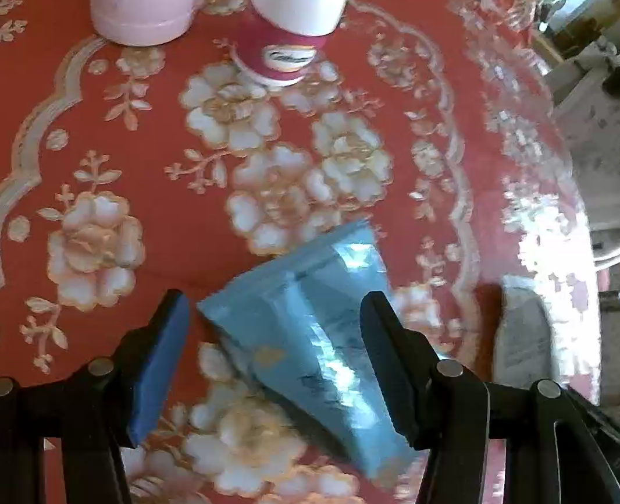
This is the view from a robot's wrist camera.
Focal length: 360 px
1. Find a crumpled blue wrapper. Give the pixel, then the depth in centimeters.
<313, 356>, 13.6 cm
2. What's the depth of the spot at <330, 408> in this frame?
The picture puts the spot at <330, 408> at a depth of 13.5 cm.
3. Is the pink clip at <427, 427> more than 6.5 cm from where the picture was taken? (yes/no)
I can't answer that: there isn't a pink clip in the photo.
